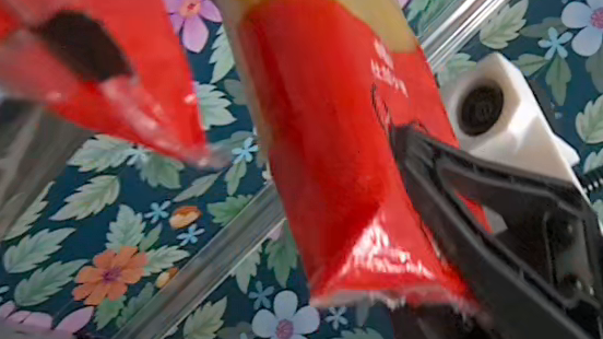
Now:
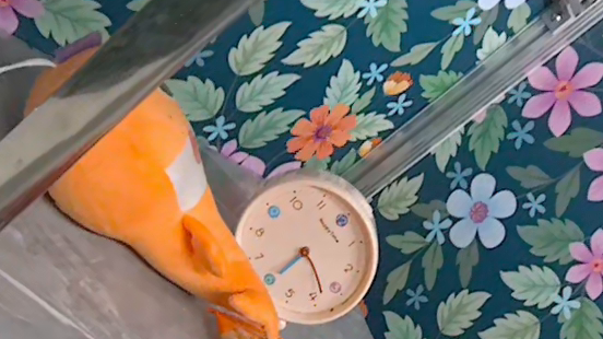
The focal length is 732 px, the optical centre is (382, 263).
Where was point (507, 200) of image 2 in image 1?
[310, 315]
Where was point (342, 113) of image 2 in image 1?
[130, 253]
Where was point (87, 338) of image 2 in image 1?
out of view
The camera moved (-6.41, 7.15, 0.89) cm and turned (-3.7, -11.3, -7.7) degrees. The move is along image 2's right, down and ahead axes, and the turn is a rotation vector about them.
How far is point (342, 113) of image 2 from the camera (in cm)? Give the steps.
Same point in image 1: (130, 253)
Lens distortion: small, but non-square pixels can throw off triangulation
Depth by eye ≈ 85.2 cm
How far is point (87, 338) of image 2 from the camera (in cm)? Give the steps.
Same point in image 1: out of view, so can't triangulate
Depth by eye ≈ 44.6 cm
